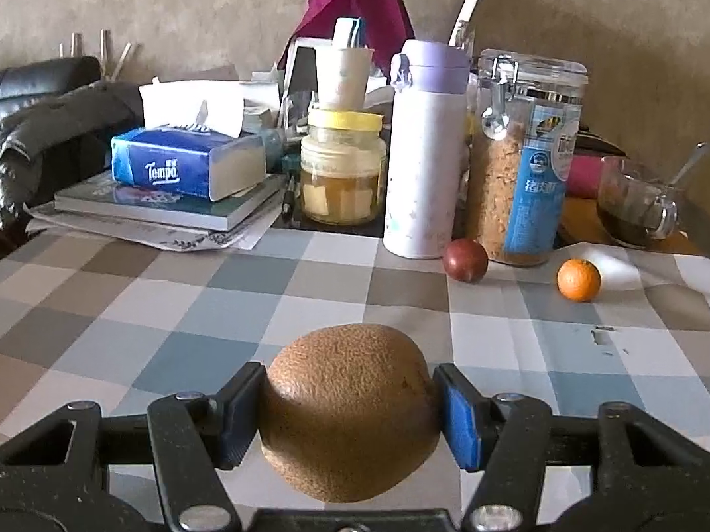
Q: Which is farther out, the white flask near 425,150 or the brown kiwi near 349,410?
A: the white flask
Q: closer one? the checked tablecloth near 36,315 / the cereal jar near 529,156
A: the checked tablecloth
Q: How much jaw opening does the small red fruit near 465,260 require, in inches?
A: about 1.5in
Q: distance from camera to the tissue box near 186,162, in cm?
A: about 48.5cm
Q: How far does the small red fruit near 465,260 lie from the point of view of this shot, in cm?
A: about 39.5cm
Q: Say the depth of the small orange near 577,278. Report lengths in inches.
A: about 14.9in
